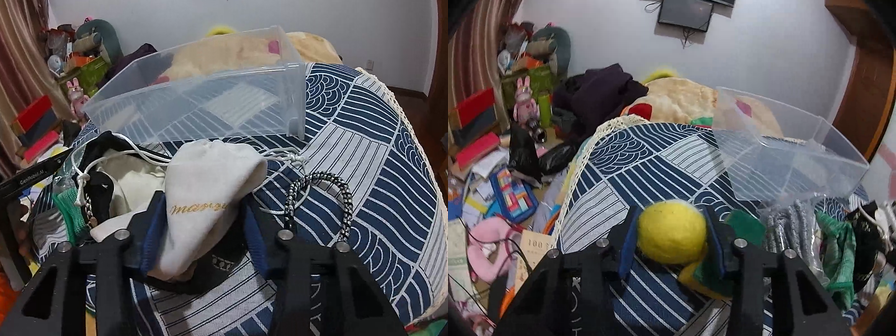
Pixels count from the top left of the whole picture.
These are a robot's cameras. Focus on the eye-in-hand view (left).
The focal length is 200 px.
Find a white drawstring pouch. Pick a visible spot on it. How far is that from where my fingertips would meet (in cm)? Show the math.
Where the fingertips would meet: at (202, 204), depth: about 12.9 cm
White drawstring pouch: at (207, 196), depth: about 9.9 cm
Ahead = object depth - fingertip depth = 9.9 - 12.9 = -3.0 cm
Right of the fingertips: about 0.2 cm
Down from the fingertips: about -1.3 cm
Total distance = sqrt(ahead^2 + right^2 + down^2) = sqrt((-3.0)^2 + 0.2^2 + (-1.3)^2) = 3.3 cm
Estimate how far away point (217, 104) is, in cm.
17.5
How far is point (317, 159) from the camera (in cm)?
15.2
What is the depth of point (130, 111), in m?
0.20
